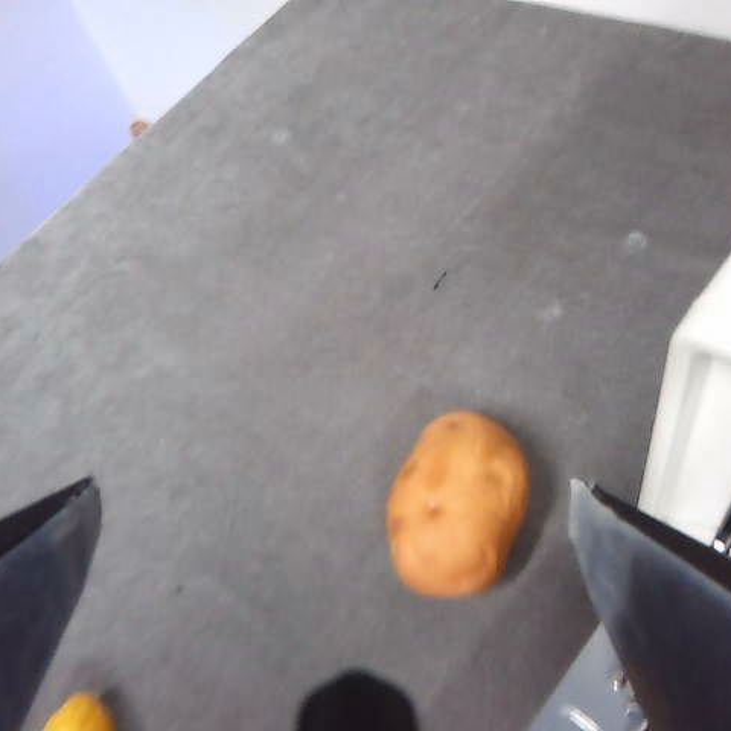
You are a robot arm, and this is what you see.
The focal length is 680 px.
> Which way, and how far, should the hand shift sideways to be centered on the potato at column 459, row 500?
5.0 cm right.
> How far in the gripper's pointing direction does the potato at column 459, row 500 lie beyond the fingertips?
14.9 cm more.
> What is the up/down distance the TCP must travel in the tool frame to align with the potato at column 459, row 500?
Looks like 9.6 cm down.
